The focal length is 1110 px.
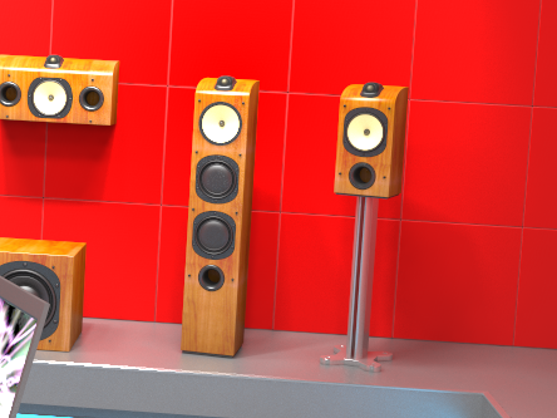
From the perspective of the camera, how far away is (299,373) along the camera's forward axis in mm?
4051

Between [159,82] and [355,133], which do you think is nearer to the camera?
[355,133]

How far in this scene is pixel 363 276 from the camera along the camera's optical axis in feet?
13.8

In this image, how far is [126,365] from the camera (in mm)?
3955

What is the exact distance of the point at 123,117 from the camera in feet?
15.1

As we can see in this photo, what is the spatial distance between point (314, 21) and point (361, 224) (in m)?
0.92

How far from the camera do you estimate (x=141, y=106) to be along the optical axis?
4.60 m

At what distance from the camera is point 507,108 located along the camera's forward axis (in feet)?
15.3

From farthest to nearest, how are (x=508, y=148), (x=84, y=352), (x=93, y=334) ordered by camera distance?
(x=508, y=148)
(x=93, y=334)
(x=84, y=352)

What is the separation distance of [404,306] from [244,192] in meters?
1.01

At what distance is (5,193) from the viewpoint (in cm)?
462

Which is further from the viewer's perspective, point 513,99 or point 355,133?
point 513,99

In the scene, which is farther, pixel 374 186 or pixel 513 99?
pixel 513 99

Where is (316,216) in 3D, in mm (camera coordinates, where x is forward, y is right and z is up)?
(4685, 157, -30)

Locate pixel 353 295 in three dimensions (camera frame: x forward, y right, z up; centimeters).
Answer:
(421, 27, -32)

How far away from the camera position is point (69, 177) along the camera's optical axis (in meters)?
4.62

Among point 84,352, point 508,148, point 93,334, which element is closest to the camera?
point 84,352

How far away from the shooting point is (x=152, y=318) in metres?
4.70

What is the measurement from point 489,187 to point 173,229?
1319mm

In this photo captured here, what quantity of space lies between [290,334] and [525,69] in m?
1.45

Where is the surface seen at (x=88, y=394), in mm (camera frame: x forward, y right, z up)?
(3924, -673, -659)

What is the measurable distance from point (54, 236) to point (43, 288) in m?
0.63

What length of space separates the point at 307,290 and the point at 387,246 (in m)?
0.38
